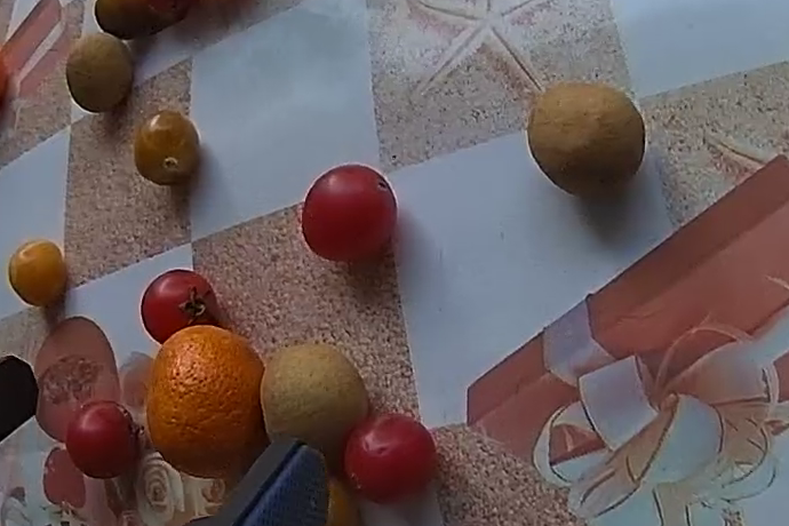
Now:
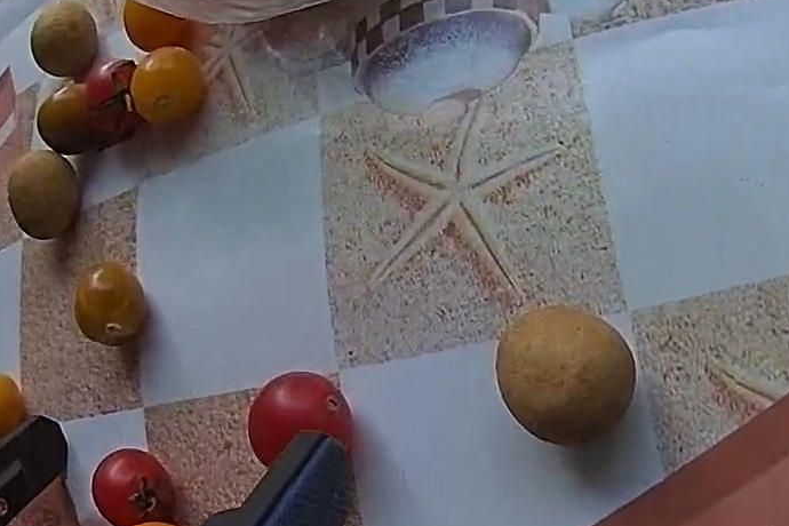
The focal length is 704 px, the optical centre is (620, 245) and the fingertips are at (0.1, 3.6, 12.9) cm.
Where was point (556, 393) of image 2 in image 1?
[581, 135]
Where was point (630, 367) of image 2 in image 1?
[641, 130]
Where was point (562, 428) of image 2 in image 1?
[585, 168]
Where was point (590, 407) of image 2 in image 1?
[609, 148]
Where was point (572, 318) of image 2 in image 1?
[591, 87]
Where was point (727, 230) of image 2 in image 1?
[716, 34]
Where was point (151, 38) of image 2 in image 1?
out of view
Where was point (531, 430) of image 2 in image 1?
[557, 181]
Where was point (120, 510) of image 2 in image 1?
[168, 320]
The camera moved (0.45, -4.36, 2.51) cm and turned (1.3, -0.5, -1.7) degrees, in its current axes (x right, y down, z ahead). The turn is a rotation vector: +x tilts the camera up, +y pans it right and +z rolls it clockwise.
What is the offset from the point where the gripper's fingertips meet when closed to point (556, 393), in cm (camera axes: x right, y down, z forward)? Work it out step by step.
Match in image 1: (581, 135)
Lens distortion: small
Corrected for the turn = (581, 135) rotated by (-1.3, 0.5, 1.7) degrees = (590, 150)
Disparity in y = 150 - 393 = -243 px
Pixels from centre = 150 - 245 = -95 px
Depth = (focal length * move down - pixels from centre * move ahead) / disparity = (704 * (-4.36) - (-95) * 2.51) / (-243) = (-3069.44 - (-238.45)) / (-243) = -2830.99 / (-243) = 11.7 cm
Right of the camera = (x - centre x) * depth / focal length = (556 - 620) * 11.7 / 704 = -1.1 cm
Down from the camera = (y - centre y) * depth / focal length = (393 - 245) * 11.7 / 704 = 2.5 cm
From the fingertips = (right, down, depth) - fingertips = (-1.1, 2.5, 11.7) - (0.1, 3.6, 12.9) = (-1.2, -1.1, -1.2) cm
Between the fingers? maybe
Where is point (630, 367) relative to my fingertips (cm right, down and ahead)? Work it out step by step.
Match in image 1: (641, 130)
Lens distortion: small
Corrected for the turn = (641, 130) rotated by (-1.3, 0.5, 1.7) degrees = (650, 147)
Disparity in y = 147 - 367 = -220 px
Pixels from centre = 147 - 245 = -98 px
Depth = (focal length * move down - pixels from centre * move ahead) / disparity = (704 * (-4.36) - (-98) * 2.51) / (-220) = (-3069.44 - (-245.98)) / (-220) = -2823.46 / (-220) = 12.8 cm
Right of the camera = (x - centre x) * depth / focal length = (630 - 620) * 12.8 / 704 = 0.2 cm
Down from the camera = (y - centre y) * depth / focal length = (367 - 245) * 12.8 / 704 = 2.2 cm
From the fingertips = (right, down, depth) - fingertips = (0.2, 2.2, 12.8) - (0.1, 3.6, 12.9) = (0.1, -1.4, -0.1) cm
Between the fingers? maybe
